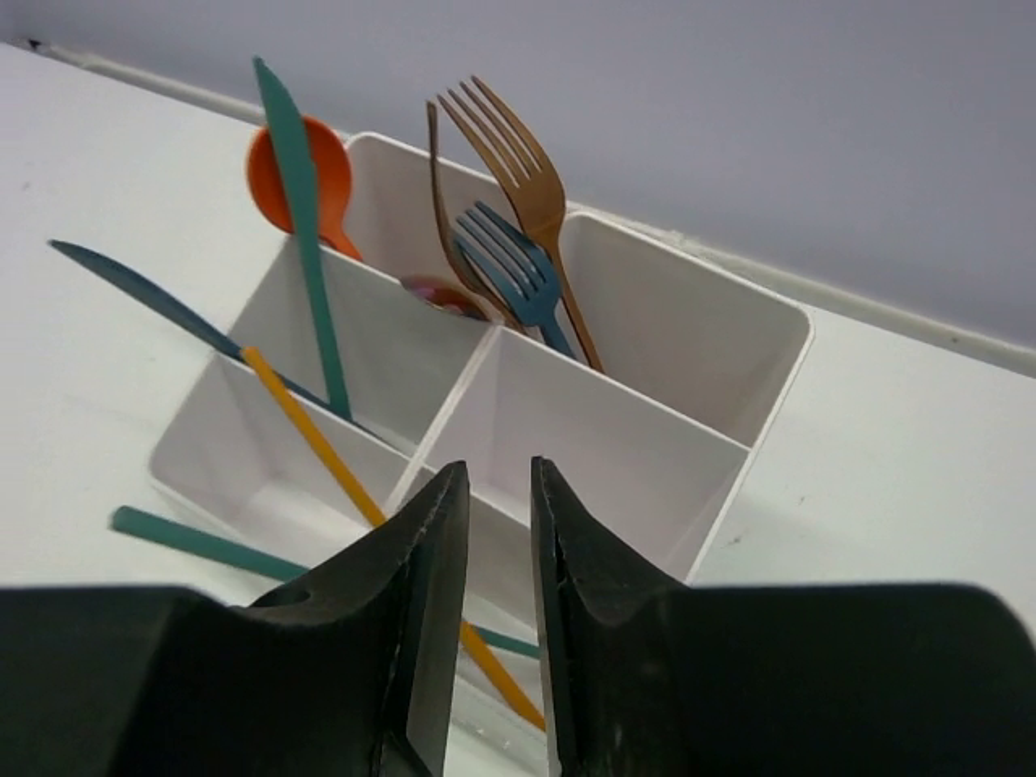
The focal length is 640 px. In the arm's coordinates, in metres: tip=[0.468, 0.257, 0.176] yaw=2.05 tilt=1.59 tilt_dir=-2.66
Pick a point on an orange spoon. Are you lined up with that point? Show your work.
Orange spoon: at (329, 154)
Going straight down, the gripper lands at: (490, 683)
Offset right in the image ≈ -0.068 m
Offset up in the image ≈ 0.147 m
Image right, in the arm's axes = (cos(yaw), sin(yaw)) = (cos(2.05), sin(2.05)) = (-0.461, 0.887)
Image up, in the arm's axes = (-sin(yaw), cos(yaw)) = (-0.887, -0.461)
Move = offset right · image right + offset up · image up = -0.068 · (-0.461, 0.887) + 0.147 · (-0.887, -0.461) = (-0.099, -0.128) m
Target = tip + move = (0.468, 0.257) + (-0.099, -0.128) = (0.369, 0.129) m
Length of the move = √((-0.099)² + (-0.128)²) = 0.162 m
Lined up (within 0.02 m)? 0.162 ≥ 0.02, so no
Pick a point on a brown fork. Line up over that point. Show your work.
Brown fork: at (515, 161)
Going straight down, the gripper lands at: (490, 683)
Offset right in the image ≈ 0.002 m
Offset up in the image ≈ 0.113 m
Image right, in the arm's axes = (cos(yaw), sin(yaw)) = (cos(2.05), sin(2.05)) = (-0.461, 0.887)
Image up, in the arm's axes = (-sin(yaw), cos(yaw)) = (-0.887, -0.461)
Move = offset right · image right + offset up · image up = 0.002 · (-0.461, 0.887) + 0.113 · (-0.887, -0.461) = (-0.101, -0.050) m
Target = tip + move = (0.468, 0.257) + (-0.101, -0.050) = (0.367, 0.207) m
Length of the move = √((-0.101)² + (-0.050)²) = 0.113 m
Already lined up (within 0.02 m)? 0.113 ≥ 0.02, so no
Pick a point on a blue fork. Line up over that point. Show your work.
Blue fork: at (520, 271)
Going straight down, the gripper lands at: (490, 683)
Offset right in the image ≈ 0.006 m
Offset up in the image ≈ 0.095 m
Image right, in the arm's axes = (cos(yaw), sin(yaw)) = (cos(2.05), sin(2.05)) = (-0.461, 0.887)
Image up, in the arm's axes = (-sin(yaw), cos(yaw)) = (-0.887, -0.461)
Move = offset right · image right + offset up · image up = 0.006 · (-0.461, 0.887) + 0.095 · (-0.887, -0.461) = (-0.087, -0.038) m
Target = tip + move = (0.468, 0.257) + (-0.087, -0.038) = (0.381, 0.219) m
Length of the move = √((-0.087)² + (-0.038)²) = 0.095 m
Already lined up (within 0.02 m)? 0.095 ≥ 0.02, so no
